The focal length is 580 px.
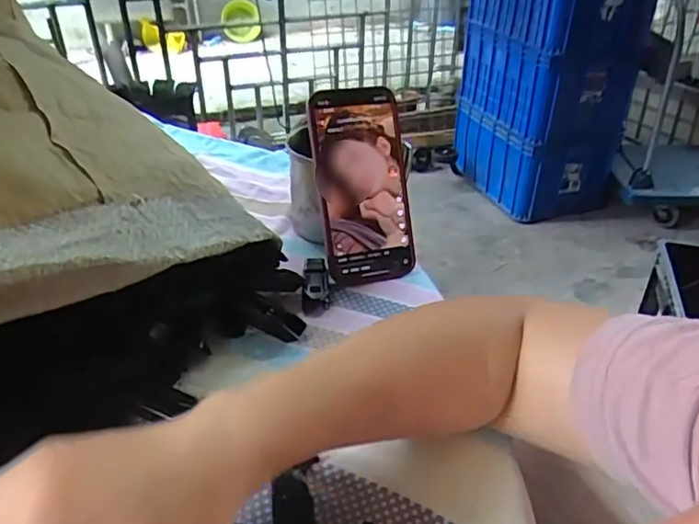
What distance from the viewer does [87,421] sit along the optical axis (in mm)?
349

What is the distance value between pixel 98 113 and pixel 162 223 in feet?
0.380

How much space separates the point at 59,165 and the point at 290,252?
220mm

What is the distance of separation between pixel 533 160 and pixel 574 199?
1.100 ft

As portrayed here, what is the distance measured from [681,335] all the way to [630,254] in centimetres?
204.4

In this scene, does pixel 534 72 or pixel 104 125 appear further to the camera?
pixel 534 72

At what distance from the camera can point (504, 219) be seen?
2.383m

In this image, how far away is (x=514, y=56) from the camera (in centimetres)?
218.9

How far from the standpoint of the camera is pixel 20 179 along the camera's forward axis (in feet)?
1.132

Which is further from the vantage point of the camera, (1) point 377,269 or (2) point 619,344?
(1) point 377,269

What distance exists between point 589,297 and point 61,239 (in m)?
1.838

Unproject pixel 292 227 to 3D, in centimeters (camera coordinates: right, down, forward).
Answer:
(-5.7, -3.4, 56.9)

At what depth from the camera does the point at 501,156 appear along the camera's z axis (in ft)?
7.892

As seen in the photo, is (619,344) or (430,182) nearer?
(619,344)

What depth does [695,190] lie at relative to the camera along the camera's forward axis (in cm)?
227.8

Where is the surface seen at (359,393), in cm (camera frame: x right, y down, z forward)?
(0.5, 6.3, 27.7)

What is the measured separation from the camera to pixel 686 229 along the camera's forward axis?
2.257 m

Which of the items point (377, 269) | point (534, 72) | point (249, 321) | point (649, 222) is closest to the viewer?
point (249, 321)

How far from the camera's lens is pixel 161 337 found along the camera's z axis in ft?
1.301

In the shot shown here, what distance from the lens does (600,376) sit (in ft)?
0.973

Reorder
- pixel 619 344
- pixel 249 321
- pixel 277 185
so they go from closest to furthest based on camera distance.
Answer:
1. pixel 619 344
2. pixel 249 321
3. pixel 277 185

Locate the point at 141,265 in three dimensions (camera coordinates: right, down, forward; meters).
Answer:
(-0.128, 0.002, 0.354)

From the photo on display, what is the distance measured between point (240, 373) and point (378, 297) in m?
0.132
